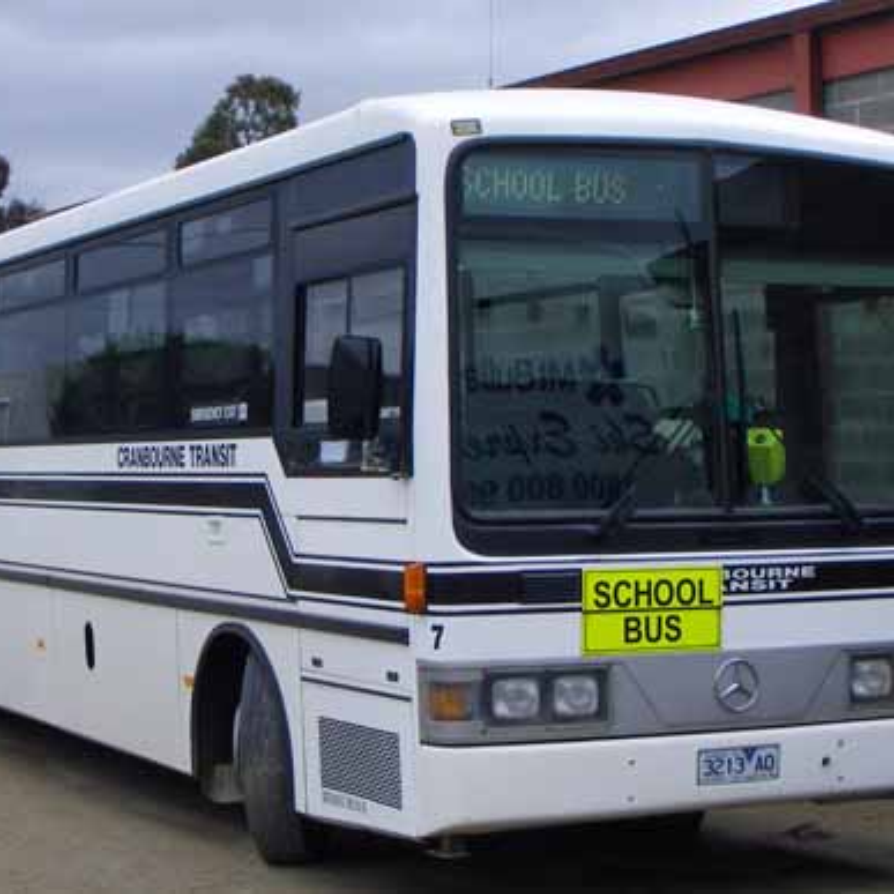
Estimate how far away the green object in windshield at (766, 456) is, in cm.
804.7
